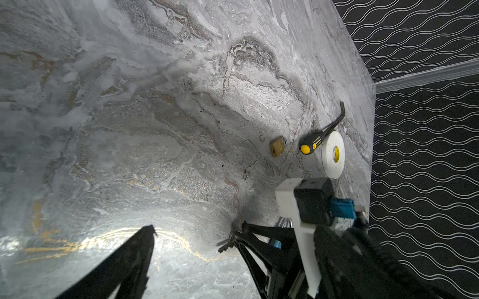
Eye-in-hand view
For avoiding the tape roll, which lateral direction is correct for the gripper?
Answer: Left.
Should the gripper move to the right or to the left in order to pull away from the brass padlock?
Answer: Left.
